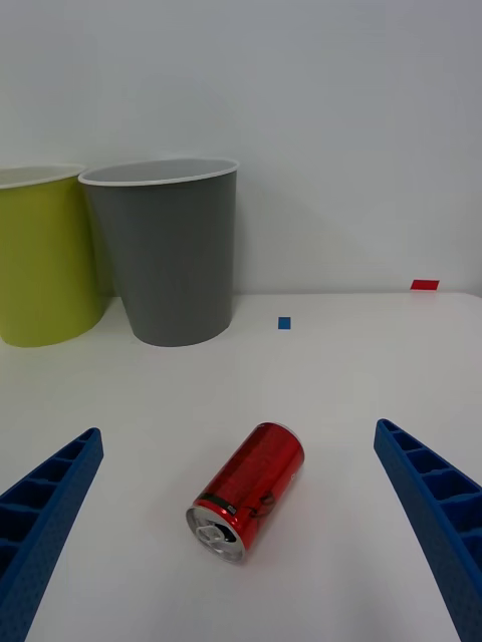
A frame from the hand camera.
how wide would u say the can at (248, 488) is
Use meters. 0.049 meters.
